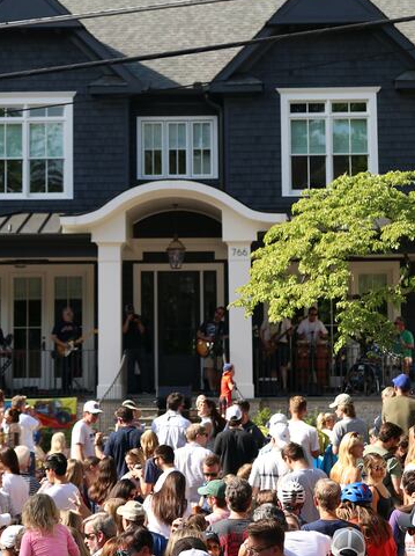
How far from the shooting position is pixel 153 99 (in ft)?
78.6

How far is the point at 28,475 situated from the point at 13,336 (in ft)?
39.8

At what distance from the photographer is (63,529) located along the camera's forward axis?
666cm

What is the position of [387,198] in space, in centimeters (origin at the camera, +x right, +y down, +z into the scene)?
(335, -147, 1985)

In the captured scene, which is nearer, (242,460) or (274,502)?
(274,502)

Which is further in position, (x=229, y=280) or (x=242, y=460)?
(x=229, y=280)

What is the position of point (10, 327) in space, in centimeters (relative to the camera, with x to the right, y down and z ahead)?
(-452, 113, 2419)

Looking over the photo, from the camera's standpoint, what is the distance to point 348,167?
23.5 meters

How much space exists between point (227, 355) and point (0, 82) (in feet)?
25.9

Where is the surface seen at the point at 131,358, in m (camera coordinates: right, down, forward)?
(-1.59, 1.67, 22.00)

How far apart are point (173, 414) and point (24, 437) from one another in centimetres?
256

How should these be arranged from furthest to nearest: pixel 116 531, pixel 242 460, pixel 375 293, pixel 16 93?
pixel 16 93 → pixel 375 293 → pixel 242 460 → pixel 116 531

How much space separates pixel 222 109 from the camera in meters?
23.6

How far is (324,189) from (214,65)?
5.41 meters

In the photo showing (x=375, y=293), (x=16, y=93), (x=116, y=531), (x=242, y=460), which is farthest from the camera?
(x=16, y=93)

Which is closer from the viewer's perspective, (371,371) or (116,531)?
(116,531)

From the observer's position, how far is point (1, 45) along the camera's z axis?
77.7 feet

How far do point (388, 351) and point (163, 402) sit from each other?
4.34 metres

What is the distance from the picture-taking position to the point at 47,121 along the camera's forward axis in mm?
23566

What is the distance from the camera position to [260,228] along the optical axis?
21258mm

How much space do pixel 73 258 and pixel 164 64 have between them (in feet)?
18.2

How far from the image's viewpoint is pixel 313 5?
75.7ft

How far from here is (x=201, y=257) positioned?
24.0m
